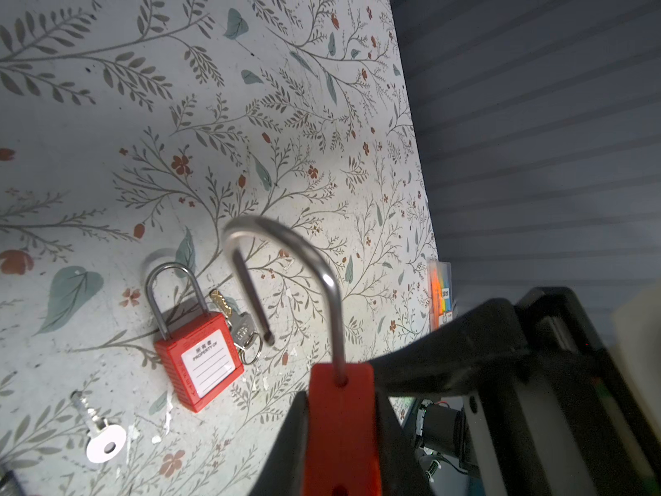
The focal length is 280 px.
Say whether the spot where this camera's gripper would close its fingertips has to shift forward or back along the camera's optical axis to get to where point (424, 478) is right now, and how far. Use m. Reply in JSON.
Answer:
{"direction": "back", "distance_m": 0.034}

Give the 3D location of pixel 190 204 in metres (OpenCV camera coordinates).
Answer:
(-0.099, -0.028, 0.200)

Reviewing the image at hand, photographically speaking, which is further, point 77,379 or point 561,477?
point 77,379

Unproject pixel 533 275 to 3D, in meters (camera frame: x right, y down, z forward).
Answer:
(0.427, 0.054, 0.570)

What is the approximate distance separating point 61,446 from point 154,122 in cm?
17.5

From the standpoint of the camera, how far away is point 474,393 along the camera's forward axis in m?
0.13

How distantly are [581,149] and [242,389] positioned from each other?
0.61 meters

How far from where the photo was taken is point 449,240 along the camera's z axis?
64.6cm

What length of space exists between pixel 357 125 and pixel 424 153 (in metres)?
0.29

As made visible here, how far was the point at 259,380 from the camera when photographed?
234 mm

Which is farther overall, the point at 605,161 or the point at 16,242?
the point at 605,161

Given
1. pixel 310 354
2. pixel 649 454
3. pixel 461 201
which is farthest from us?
pixel 461 201

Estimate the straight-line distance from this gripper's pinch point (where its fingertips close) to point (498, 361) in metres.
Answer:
0.06

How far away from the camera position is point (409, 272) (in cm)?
48.2

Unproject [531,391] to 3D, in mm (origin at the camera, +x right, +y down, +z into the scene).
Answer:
(72, 48, 97)

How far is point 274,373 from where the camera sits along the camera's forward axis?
9.72 inches

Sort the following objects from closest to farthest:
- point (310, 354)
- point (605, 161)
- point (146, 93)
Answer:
1. point (146, 93)
2. point (310, 354)
3. point (605, 161)

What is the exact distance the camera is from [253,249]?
23.8 centimetres

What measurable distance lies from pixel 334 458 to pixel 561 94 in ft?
2.02

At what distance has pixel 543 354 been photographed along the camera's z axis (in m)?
0.10

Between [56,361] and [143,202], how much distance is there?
8.9cm

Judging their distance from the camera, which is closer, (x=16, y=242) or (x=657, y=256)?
(x=16, y=242)

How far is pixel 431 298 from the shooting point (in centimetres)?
55.8

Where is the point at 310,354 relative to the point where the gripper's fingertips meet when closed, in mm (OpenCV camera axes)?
(-22, 49, 189)

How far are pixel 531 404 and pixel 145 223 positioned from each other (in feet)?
0.71

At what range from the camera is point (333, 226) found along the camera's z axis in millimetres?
327

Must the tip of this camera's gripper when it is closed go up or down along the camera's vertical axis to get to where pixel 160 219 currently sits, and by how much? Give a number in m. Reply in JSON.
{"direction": "up", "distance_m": 0.069}
